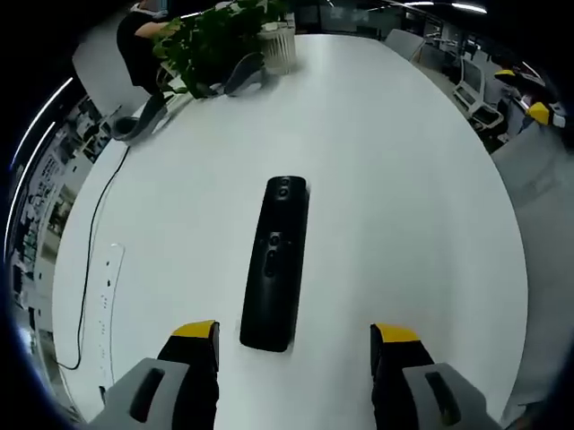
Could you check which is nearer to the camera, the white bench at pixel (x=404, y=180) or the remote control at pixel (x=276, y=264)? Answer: The remote control.
